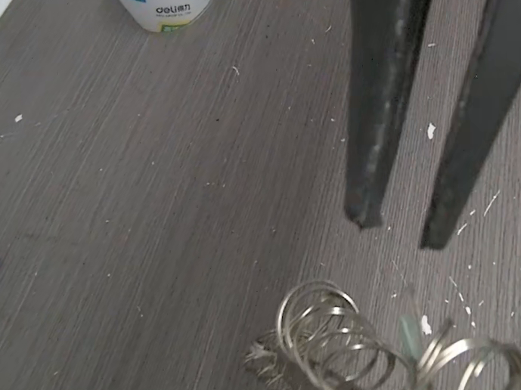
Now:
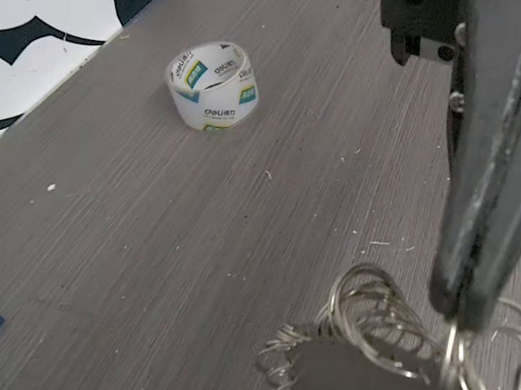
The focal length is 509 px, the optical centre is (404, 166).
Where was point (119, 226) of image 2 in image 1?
[92, 149]
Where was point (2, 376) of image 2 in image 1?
[6, 311]
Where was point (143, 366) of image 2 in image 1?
[136, 286]
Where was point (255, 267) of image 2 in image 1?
[233, 172]
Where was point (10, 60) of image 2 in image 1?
out of view
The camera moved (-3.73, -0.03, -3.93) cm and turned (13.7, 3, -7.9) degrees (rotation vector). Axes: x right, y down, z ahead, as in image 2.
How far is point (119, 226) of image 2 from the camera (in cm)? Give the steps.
Same point in image 1: (92, 149)
Lens distortion: small
Without the rotation = (92, 149) rotated by (-13.7, -3, 7.9) degrees = (47, 226)
Disparity in x = 47 - 119 = -72 px
Pixels from centre = 47 - 404 = -357 px
Depth = (focal length * move right - pixels from centre * move ahead) / disparity = (509 * (-3.73) - (-357) * (-3.93)) / (-72) = (-1898.57 - 1403.01) / (-72) = -3301.58 / (-72) = 45.9 cm
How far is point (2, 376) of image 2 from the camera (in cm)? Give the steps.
Same point in image 1: (6, 311)
Lens distortion: small, but non-square pixels can throw off triangulation
Depth by eye: about 36.7 cm
